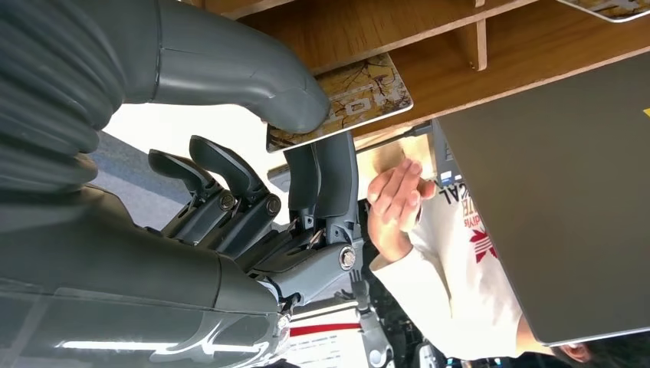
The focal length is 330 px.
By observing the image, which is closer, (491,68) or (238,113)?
(491,68)

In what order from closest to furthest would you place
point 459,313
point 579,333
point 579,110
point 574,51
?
point 574,51 < point 579,333 < point 579,110 < point 459,313

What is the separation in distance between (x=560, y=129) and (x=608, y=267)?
0.421ft

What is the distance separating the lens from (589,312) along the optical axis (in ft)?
0.666

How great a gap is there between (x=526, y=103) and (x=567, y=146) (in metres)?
0.065

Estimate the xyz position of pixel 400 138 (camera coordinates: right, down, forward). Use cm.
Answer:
(9.9, -6.5, 42.8)

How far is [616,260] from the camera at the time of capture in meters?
0.213

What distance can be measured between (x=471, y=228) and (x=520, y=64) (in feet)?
2.364

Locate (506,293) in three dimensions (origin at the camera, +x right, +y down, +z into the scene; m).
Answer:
(0.429, 0.247, 0.771)

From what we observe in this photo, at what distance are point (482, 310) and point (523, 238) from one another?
0.623 metres

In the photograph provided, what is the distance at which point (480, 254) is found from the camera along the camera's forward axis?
79.5 cm

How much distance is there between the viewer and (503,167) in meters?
0.288

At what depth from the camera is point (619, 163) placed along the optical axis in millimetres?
248

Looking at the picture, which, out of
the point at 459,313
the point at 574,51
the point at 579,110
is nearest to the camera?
the point at 574,51

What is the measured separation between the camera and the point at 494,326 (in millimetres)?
767

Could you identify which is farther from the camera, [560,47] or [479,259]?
[479,259]

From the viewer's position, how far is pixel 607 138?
26.3 centimetres

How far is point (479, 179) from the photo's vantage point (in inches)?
11.51

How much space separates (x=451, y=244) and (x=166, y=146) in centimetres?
67.1

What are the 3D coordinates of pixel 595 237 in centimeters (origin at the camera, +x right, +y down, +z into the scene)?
(18.8, 3.4, 22.6)

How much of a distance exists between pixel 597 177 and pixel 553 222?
51mm

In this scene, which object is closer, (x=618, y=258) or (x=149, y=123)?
(x=618, y=258)

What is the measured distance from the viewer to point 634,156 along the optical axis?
24.6 cm
